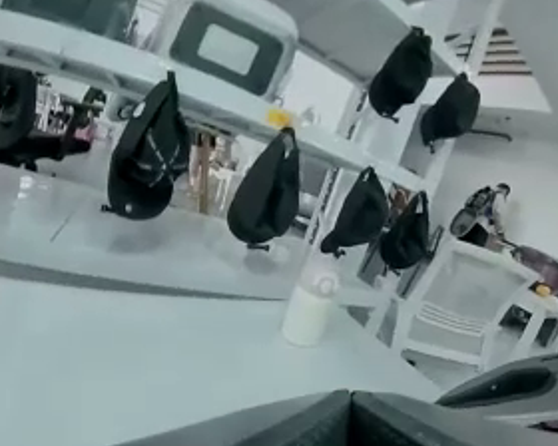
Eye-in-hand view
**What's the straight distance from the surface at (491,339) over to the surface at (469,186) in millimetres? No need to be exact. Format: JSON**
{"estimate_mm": 3498}

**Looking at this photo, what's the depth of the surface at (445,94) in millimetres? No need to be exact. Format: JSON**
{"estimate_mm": 779}

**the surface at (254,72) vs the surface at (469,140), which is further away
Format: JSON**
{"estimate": "surface at (469,140)"}

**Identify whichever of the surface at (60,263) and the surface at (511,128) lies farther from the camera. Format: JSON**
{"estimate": "surface at (511,128)"}

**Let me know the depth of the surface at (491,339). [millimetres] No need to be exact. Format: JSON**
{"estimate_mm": 1017}

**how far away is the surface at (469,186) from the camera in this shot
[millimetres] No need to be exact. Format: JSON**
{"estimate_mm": 3795}

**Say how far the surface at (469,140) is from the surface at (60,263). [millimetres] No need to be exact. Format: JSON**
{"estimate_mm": 4837}

